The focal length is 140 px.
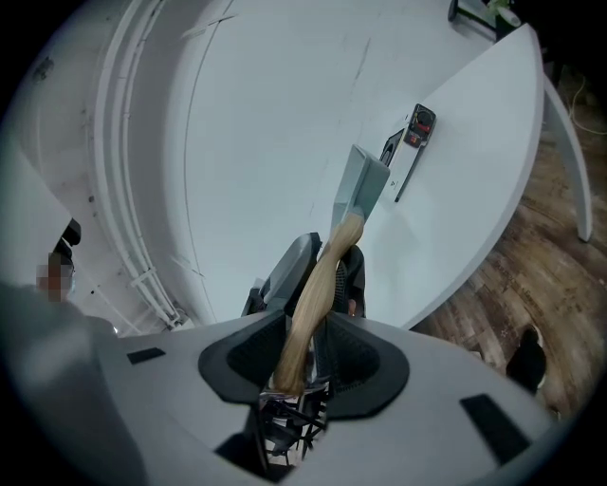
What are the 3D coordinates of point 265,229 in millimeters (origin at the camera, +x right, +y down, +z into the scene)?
(-263, -95, 929)

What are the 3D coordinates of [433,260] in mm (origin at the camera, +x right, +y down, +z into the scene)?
(230, 30, 206)

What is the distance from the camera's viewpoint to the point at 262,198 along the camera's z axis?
0.83m

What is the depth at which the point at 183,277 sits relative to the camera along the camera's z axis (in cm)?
168.4

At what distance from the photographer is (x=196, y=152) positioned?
795mm

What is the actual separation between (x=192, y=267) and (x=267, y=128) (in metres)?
1.68

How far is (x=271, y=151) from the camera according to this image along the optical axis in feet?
2.27

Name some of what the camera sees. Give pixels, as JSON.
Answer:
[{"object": "pan", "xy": [361, 194]}]

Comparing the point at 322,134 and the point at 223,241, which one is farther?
the point at 223,241

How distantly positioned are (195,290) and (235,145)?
1999mm

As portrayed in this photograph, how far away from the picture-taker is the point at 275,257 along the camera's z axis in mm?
1015

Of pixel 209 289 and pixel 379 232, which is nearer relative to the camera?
pixel 379 232

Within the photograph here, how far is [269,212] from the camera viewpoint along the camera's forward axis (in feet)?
2.83

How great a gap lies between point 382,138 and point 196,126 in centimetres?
118.3

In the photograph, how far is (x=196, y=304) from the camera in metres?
1.98

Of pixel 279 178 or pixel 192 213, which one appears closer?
pixel 279 178

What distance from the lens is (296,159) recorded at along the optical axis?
26.91 inches

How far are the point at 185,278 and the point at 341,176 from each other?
2290 mm
